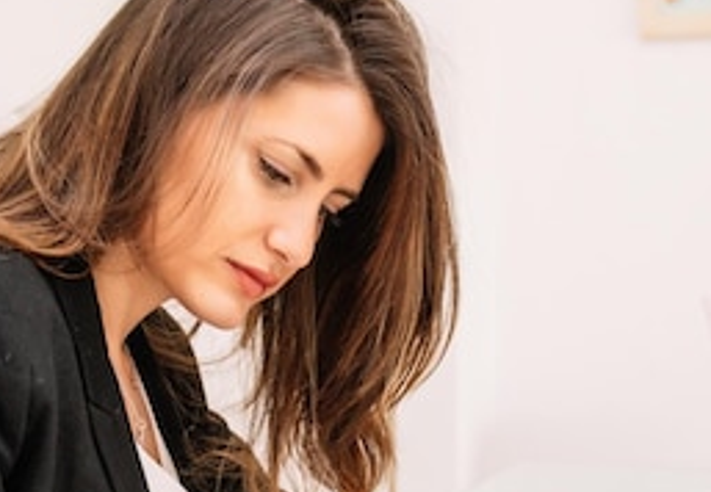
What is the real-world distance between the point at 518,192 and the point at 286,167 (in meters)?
2.08

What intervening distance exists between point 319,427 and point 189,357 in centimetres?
14

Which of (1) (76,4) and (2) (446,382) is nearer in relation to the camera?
(1) (76,4)

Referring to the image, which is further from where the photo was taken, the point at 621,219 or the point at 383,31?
the point at 621,219

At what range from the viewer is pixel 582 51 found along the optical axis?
3.21 m

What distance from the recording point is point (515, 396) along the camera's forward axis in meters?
3.27

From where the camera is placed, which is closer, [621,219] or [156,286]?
[156,286]

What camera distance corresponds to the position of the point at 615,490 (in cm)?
231

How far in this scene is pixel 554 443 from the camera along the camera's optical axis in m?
3.24

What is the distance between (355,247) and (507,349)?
1868 millimetres

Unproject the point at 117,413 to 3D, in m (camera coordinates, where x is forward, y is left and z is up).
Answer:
(1.14, 0.17, -0.12)

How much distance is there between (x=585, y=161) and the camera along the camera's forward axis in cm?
321

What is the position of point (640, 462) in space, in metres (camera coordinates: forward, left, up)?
(3.17, -0.58, -0.44)

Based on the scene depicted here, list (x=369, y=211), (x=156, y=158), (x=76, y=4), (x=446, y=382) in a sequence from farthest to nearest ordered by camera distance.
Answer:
(x=446, y=382) → (x=76, y=4) → (x=369, y=211) → (x=156, y=158)

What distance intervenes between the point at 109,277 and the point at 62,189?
0.09 m

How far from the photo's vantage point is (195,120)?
118 centimetres

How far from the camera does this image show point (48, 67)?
1.94 m

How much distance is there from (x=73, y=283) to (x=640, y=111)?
2.17m

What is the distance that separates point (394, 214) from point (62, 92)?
1.06 ft

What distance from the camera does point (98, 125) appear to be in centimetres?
119

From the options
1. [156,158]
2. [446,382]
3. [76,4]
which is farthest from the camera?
[446,382]

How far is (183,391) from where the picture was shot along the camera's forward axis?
153cm

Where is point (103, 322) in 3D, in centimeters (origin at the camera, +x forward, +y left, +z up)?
(125, 20, -6)
